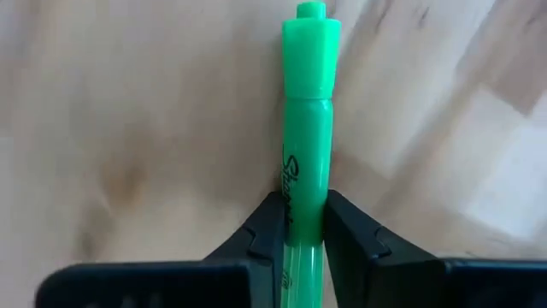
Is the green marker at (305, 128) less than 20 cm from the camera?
Yes.

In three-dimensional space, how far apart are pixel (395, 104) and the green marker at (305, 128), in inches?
1.6 in.

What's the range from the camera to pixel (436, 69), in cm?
10.3 cm.

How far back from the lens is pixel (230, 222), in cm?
10.6 cm.

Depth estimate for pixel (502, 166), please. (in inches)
4.6 in.

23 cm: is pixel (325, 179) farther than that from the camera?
No.

